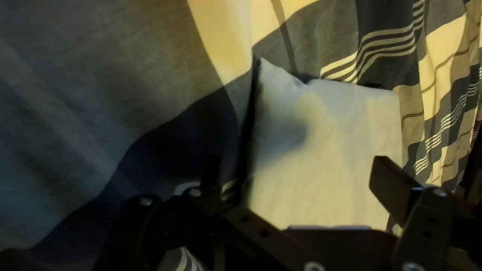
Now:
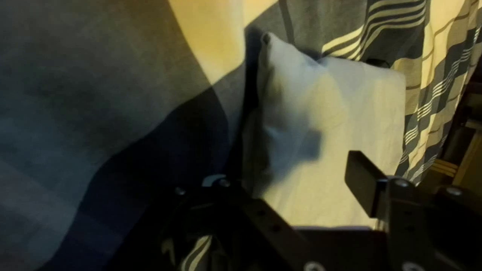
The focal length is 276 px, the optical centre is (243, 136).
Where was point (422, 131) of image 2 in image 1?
[434, 163]
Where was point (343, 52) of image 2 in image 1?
[339, 74]
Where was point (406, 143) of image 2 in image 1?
[417, 172]
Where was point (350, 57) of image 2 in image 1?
[346, 79]
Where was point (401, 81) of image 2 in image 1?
[394, 100]
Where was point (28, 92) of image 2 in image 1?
[95, 74]
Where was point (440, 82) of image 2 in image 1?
[448, 115]
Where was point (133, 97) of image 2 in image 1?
[164, 88]
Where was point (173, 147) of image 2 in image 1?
[191, 134]
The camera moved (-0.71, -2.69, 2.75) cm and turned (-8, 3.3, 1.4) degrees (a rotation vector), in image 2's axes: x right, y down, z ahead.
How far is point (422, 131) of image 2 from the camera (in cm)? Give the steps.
Match in image 1: (434, 163)
Lens distortion: small
Corrected for the turn = (434, 163) rotated by (8, -3.3, -1.4) degrees = (411, 120)
Disparity in x = 411 - 422 = -11 px
Pixels from centre = 411 - 243 = 168 px
Depth = (focal length * move right - pixels from centre * move ahead) / disparity = (276 * (-0.71) - 168 * 2.75) / (-11) = (-195.96 - 462) / (-11) = -657.96 / (-11) = 59.8 cm
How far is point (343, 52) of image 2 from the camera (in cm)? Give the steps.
Match in image 1: (339, 74)
Lens distortion: small
Corrected for the turn = (339, 74) rotated by (8, -3.3, -1.4) degrees = (323, 31)
Disparity in y = 31 - 52 = -21 px
Pixels from centre = 31 - 136 = -105 px
Depth = (focal length * move down - pixels from centre * move ahead) / disparity = (276 * (-2.69) - (-105) * 2.75) / (-21) = (-742.44 - (-288.75)) / (-21) = -453.69 / (-21) = 21.6 cm
